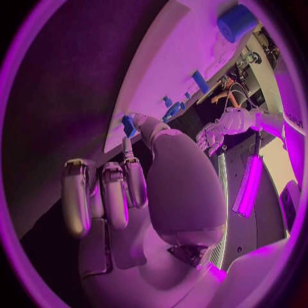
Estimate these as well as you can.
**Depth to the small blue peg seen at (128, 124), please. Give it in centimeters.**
11.8 cm

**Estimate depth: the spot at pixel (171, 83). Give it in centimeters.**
10.8 cm

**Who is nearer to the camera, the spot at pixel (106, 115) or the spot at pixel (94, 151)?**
the spot at pixel (106, 115)

